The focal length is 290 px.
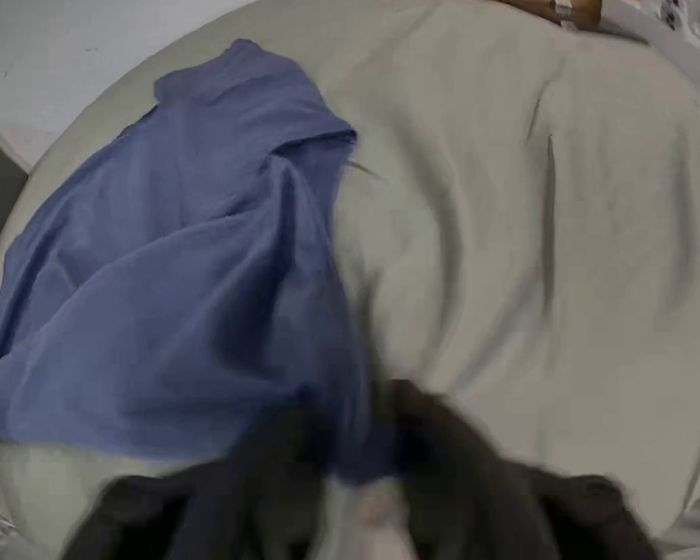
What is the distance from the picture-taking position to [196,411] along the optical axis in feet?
0.398

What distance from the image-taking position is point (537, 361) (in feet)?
0.333

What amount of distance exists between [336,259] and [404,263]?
0.109 feet

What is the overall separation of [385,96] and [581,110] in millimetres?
157

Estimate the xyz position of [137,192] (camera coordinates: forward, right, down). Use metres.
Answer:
(0.191, -0.176, -0.070)

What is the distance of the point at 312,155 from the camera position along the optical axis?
0.169 m

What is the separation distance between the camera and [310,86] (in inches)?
7.96

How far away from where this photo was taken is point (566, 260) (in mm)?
114

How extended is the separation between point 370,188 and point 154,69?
0.701 meters

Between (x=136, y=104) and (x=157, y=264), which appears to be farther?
(x=136, y=104)

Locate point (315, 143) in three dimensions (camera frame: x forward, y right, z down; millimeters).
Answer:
(172, -23, -87)

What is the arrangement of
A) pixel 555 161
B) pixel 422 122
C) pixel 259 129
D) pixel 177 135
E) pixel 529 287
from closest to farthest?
pixel 529 287, pixel 555 161, pixel 422 122, pixel 259 129, pixel 177 135

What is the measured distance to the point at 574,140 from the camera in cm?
14.0

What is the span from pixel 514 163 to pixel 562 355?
0.109 meters

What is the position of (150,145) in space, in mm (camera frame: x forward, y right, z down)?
(215, -193, -125)

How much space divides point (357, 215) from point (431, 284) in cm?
5.2

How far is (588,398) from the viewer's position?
0.090 m

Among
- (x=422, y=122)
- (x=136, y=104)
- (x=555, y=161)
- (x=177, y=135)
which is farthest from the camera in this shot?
(x=136, y=104)

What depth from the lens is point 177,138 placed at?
0.673 ft

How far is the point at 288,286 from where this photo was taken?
0.147 metres

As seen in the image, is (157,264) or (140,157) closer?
(157,264)

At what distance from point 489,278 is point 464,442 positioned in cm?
7.5

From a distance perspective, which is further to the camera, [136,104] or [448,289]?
[136,104]
